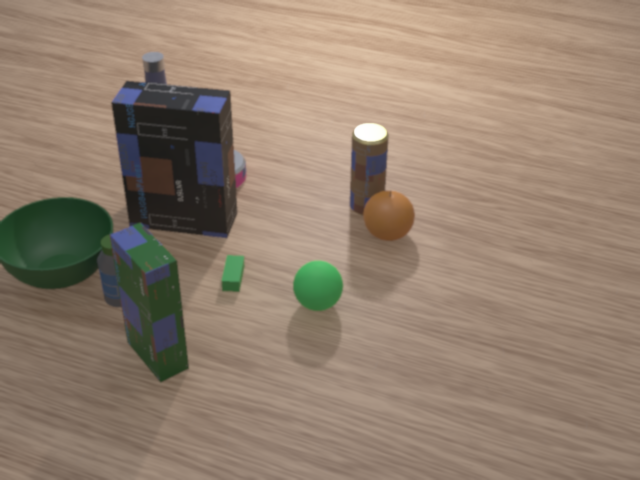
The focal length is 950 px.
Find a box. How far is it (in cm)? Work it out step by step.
Position in the image: (150, 301)
Opposite edges: (139, 223), (164, 380)
Size in pixels = sqrt((164 - 139)**2 + (380 - 223)**2) = 159 px
True size ~ 19.6 cm
Depth = focal length * true size / size in pixels = 950 * 19.6 / 159 = 117.1 cm
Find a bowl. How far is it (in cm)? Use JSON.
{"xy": [54, 241], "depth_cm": 135.0}
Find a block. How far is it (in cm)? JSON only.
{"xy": [233, 273], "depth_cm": 129.0}
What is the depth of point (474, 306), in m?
1.269
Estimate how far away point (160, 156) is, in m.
1.309
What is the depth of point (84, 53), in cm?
182.7
